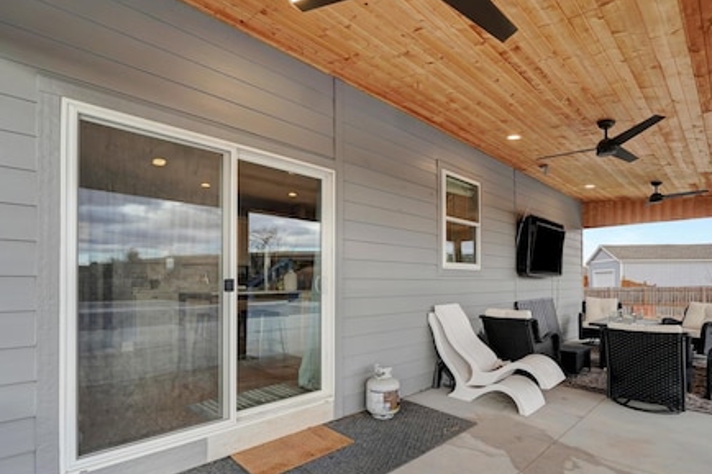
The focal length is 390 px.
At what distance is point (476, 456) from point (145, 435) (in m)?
2.28

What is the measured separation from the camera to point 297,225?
3.53 metres

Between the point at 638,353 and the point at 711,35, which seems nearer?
the point at 711,35

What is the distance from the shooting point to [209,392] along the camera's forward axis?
2760mm

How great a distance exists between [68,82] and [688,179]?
839cm

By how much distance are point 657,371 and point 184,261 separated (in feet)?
14.6

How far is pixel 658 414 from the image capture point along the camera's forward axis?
11.4ft

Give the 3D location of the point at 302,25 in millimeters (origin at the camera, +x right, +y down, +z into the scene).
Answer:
(-367, -1502, 3065)

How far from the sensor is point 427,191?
4.71 m

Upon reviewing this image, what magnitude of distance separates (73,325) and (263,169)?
1692 mm

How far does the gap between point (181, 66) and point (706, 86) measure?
441 centimetres

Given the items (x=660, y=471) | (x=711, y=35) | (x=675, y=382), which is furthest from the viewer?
(x=675, y=382)

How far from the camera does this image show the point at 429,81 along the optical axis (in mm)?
3791

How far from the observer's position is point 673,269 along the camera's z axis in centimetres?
1684

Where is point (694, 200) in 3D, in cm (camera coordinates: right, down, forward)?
(699, -71, 771)

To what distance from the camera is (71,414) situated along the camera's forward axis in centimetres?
219

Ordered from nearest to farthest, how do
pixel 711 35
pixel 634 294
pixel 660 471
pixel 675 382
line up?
pixel 660 471 < pixel 711 35 < pixel 675 382 < pixel 634 294

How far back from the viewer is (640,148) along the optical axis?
17.0 ft

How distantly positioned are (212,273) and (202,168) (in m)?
0.75

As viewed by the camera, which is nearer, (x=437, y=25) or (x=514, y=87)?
(x=437, y=25)

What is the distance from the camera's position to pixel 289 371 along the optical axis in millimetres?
3366

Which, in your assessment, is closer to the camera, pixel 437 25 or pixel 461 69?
pixel 437 25

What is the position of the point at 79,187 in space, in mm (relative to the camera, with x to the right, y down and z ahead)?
(-1580, -260, 2411)
